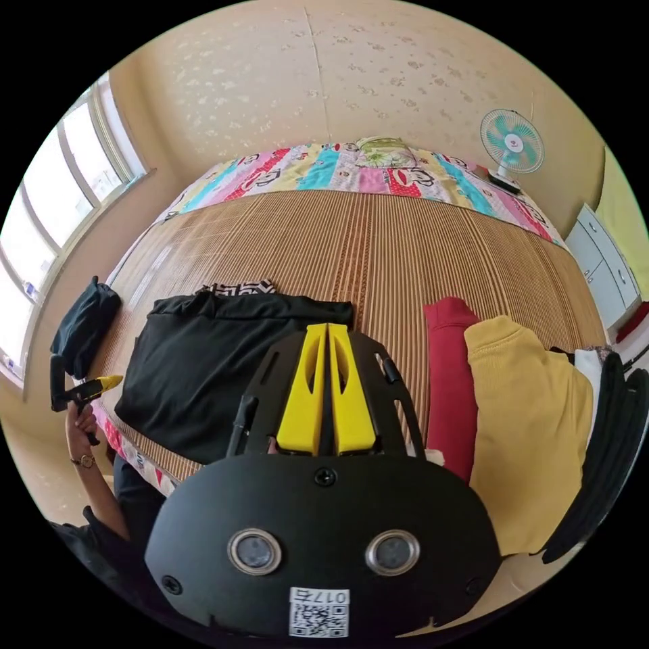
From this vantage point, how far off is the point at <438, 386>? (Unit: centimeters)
22.9
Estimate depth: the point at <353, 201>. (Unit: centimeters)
53.0
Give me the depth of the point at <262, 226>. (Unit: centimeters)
50.9
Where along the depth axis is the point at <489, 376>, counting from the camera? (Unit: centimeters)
16.1
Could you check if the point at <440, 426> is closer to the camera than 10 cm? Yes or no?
no
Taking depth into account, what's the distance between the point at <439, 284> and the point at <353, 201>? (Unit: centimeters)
39.5
